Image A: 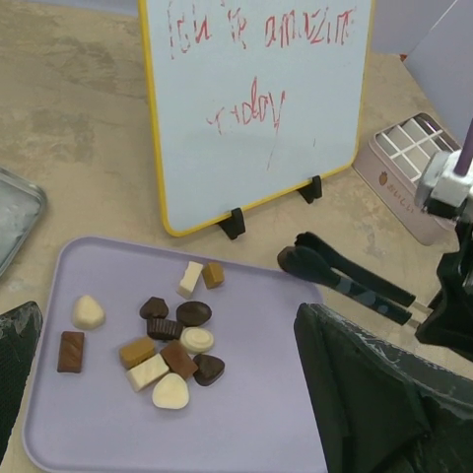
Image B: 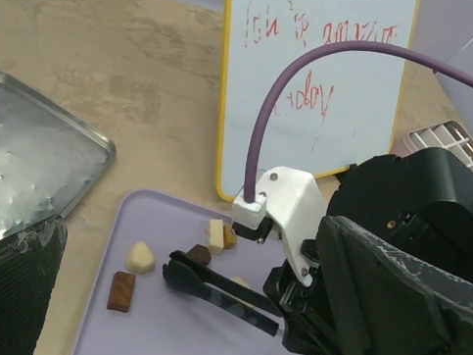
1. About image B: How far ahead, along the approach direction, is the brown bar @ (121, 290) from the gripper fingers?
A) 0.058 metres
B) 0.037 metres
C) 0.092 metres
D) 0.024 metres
C
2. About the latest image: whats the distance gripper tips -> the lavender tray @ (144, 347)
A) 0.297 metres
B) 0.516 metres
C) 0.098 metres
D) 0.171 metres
A
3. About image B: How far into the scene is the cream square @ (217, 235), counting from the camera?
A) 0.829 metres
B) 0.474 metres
B
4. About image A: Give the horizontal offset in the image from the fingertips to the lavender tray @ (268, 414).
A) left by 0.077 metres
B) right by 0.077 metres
B
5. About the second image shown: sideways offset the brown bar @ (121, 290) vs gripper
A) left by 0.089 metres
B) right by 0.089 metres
A
